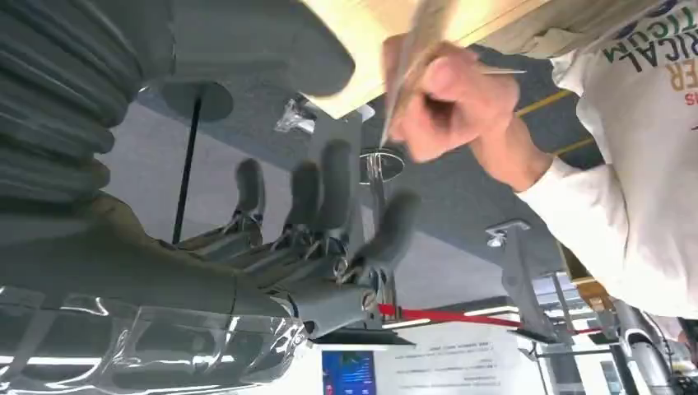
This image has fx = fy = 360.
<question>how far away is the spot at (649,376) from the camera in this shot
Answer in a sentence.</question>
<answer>In this image, the depth of the spot at (649,376) is roughly 1.30 meters.</answer>
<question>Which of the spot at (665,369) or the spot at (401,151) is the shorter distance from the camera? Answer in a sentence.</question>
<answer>Comparing how far the spot at (665,369) and the spot at (401,151) are from the camera, the nearer is the spot at (665,369).</answer>
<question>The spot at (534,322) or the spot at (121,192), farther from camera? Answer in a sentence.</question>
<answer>In terms of distance to the camera, between the spot at (534,322) and the spot at (121,192) the larger belongs to the spot at (534,322).</answer>
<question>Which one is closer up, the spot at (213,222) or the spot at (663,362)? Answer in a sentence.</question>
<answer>When the spot at (213,222) and the spot at (663,362) are compared by distance to the camera, the closer is the spot at (663,362).</answer>
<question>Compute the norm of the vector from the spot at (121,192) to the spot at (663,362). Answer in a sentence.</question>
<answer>The distance of the spot at (121,192) from the spot at (663,362) is about 2.62 meters.</answer>
